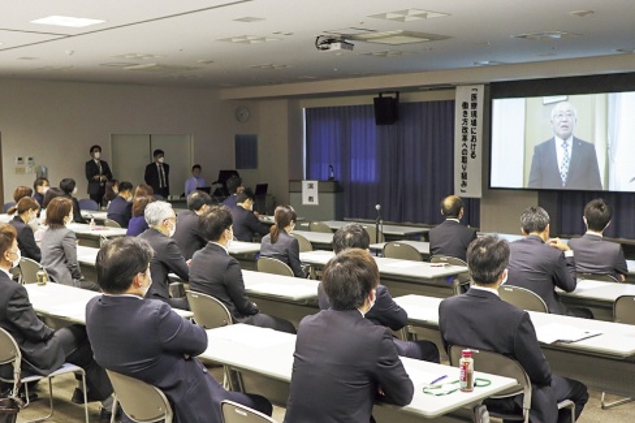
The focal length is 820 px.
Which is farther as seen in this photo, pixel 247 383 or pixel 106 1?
pixel 106 1

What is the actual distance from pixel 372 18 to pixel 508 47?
2.92 metres

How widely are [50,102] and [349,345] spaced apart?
13075mm

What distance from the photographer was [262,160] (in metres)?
17.5

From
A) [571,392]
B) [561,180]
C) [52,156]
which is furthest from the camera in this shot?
[52,156]

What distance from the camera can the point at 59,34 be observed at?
339 inches

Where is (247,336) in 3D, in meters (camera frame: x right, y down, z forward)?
(-0.35, 0.62, 4.07)

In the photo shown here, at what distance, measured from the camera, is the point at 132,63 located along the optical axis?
1162 centimetres

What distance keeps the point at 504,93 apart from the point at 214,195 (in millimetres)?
6130

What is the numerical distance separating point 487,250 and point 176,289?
12.4ft

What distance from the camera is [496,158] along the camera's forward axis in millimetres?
12977

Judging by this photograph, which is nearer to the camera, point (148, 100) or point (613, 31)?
point (613, 31)

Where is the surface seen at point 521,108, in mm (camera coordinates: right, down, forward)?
(3086, -1555, 12536)

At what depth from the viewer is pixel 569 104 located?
1195cm

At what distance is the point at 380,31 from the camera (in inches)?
339

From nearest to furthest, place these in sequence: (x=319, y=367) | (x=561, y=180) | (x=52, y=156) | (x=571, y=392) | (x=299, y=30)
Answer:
(x=319, y=367) → (x=571, y=392) → (x=299, y=30) → (x=561, y=180) → (x=52, y=156)

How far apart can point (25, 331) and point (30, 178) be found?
35.8 feet

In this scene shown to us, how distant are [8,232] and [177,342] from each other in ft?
5.51

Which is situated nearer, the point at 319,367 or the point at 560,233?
the point at 319,367

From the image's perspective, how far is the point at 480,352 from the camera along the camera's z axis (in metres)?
3.57

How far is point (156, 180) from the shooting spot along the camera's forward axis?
51.8 ft

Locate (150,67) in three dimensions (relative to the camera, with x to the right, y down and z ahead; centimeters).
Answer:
(-247, -213, 1215)

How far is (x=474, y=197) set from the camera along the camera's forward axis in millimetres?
13272
